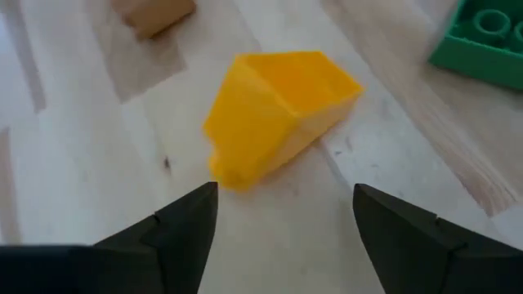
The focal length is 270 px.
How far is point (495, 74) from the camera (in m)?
0.122
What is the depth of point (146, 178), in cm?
14.4
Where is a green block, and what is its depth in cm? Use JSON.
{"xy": [478, 51], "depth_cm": 11.6}
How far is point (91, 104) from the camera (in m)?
0.163
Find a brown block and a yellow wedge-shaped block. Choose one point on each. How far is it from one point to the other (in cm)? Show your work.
Brown block: pixel (149, 15), depth ~ 15.5 cm
Yellow wedge-shaped block: pixel (288, 94), depth ~ 9.8 cm
Offset across the image ~ 9.6 cm
Depth offset = 15.5 - 9.8 = 5.7 cm
Distance = sqrt(offset across the image**2 + depth offset**2) = sqrt(9.6**2 + 5.7**2) = 11.2 cm
